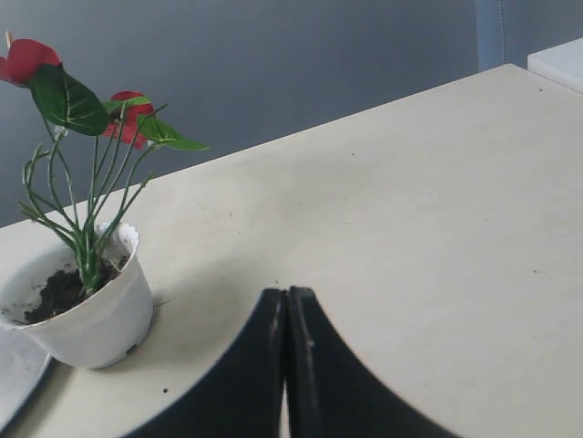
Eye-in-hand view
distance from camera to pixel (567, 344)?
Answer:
0.288 metres.
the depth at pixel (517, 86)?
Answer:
0.591 metres.
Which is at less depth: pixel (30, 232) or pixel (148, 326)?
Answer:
Pixel (148, 326).
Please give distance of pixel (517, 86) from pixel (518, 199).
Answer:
0.249 metres.
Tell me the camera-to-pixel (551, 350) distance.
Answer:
0.287 metres.
